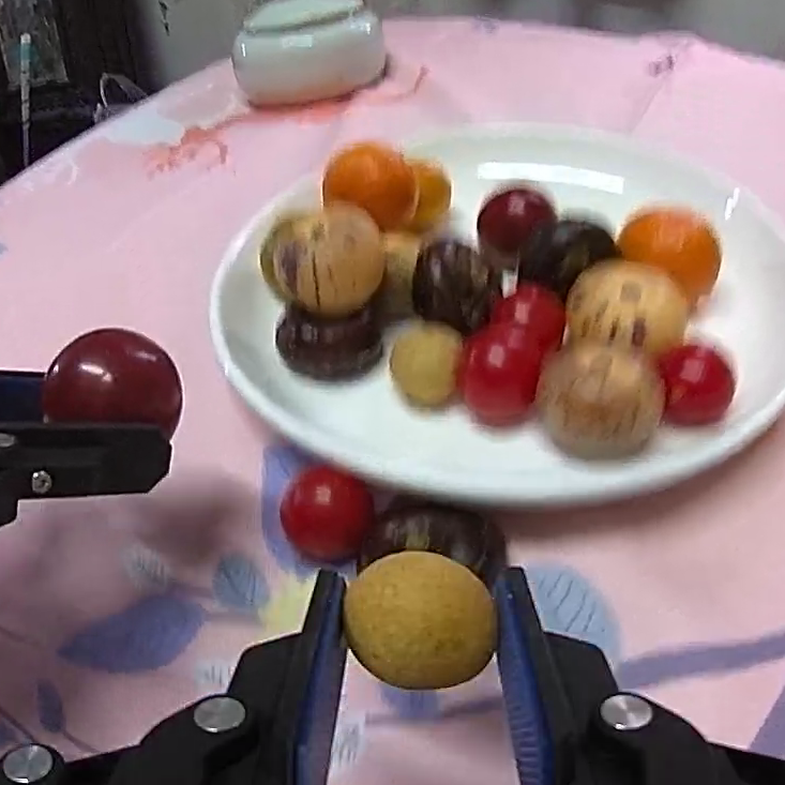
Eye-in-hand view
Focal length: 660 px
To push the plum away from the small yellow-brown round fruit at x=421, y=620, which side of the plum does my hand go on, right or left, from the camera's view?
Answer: right
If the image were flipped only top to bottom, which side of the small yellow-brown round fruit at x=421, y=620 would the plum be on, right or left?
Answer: left
